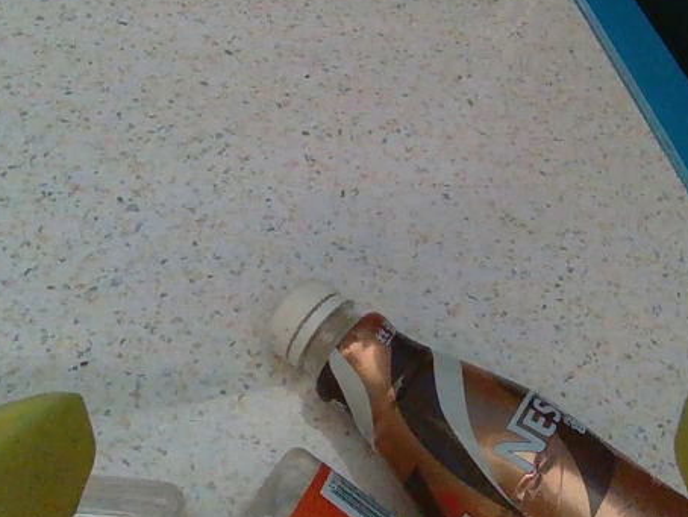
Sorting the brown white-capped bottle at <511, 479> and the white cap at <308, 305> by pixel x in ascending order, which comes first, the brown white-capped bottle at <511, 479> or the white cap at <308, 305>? the white cap
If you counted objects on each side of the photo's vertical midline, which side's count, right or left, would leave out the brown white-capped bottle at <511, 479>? left
